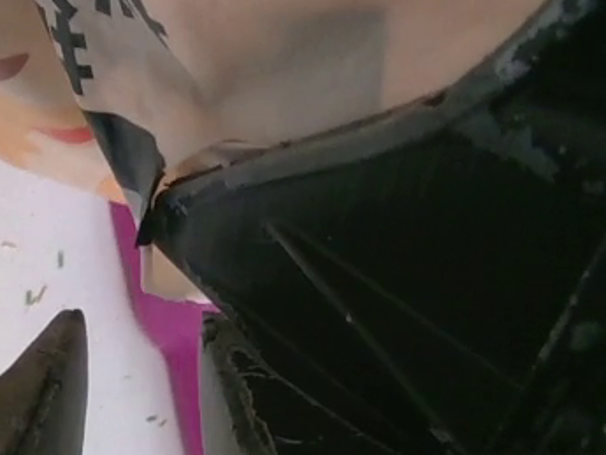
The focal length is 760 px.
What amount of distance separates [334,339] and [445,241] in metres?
0.026

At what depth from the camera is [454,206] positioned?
3.33 inches

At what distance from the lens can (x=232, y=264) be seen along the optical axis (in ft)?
0.396

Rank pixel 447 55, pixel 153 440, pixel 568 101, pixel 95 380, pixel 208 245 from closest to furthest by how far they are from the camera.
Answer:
pixel 568 101 → pixel 447 55 → pixel 208 245 → pixel 95 380 → pixel 153 440

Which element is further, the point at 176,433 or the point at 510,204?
the point at 176,433

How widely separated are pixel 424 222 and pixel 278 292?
0.032 metres

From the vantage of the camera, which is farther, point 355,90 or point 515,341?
point 355,90

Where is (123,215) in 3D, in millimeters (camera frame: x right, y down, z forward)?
(-83, -6, 340)

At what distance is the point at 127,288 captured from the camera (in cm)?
35.4

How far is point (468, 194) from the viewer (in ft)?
0.272

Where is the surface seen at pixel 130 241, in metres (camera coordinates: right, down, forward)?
(-0.080, 0.006, 0.343)

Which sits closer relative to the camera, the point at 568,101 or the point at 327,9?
the point at 568,101

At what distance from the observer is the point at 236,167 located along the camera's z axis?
115mm

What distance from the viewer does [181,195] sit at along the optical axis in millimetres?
127

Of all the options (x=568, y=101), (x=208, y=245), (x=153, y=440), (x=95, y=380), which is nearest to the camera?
(x=568, y=101)

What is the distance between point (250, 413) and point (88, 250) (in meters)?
0.257

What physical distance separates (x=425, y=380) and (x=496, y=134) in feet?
0.106

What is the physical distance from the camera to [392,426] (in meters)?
0.103

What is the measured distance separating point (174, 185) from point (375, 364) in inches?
1.96

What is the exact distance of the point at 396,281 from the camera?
95 millimetres

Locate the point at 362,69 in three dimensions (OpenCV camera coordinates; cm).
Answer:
(0.7, -2.1, 10.3)

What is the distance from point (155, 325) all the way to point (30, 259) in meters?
0.079

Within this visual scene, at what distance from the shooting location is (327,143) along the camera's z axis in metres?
0.099
